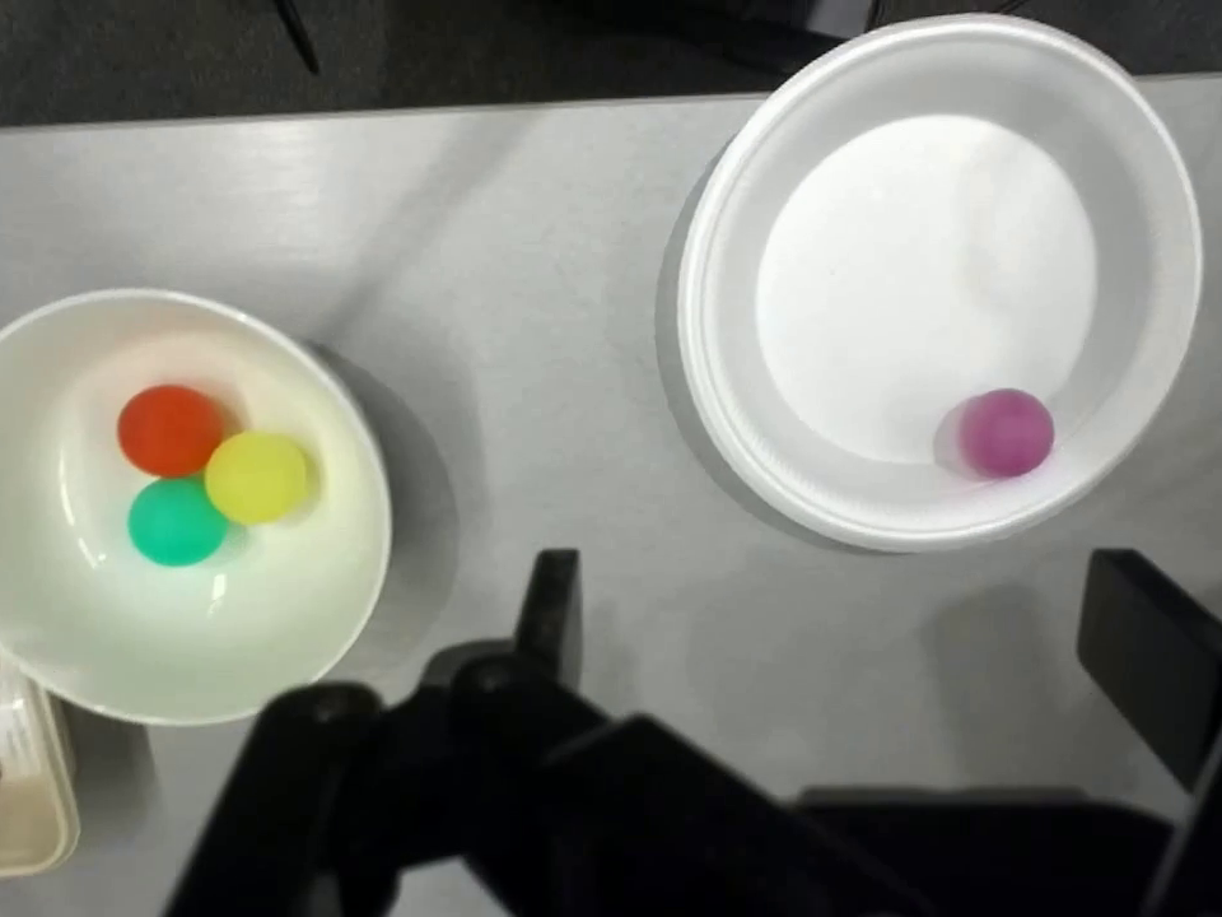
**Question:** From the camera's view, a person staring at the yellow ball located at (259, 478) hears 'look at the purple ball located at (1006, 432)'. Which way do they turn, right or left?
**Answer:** Right

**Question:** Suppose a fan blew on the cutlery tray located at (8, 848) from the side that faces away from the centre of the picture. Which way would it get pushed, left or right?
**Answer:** Right

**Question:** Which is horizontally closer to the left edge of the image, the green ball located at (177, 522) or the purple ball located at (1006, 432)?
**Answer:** The green ball

